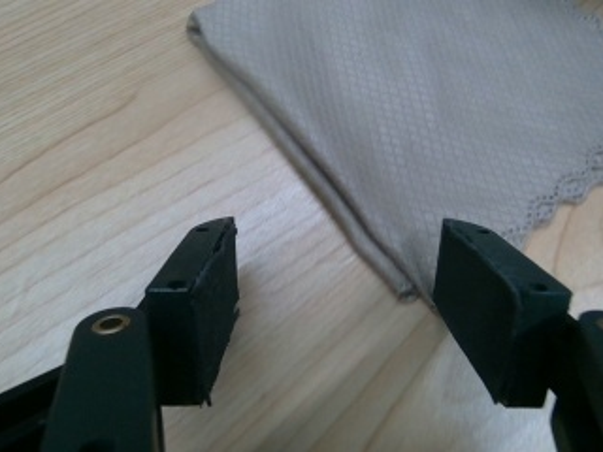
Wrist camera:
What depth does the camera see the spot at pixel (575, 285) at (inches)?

4.4

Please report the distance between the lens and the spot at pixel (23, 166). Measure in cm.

12.4

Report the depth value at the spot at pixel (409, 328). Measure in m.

0.106

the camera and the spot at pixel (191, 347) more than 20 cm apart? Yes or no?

no

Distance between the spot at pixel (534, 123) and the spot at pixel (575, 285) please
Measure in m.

0.054

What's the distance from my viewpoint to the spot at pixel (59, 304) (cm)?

10.7

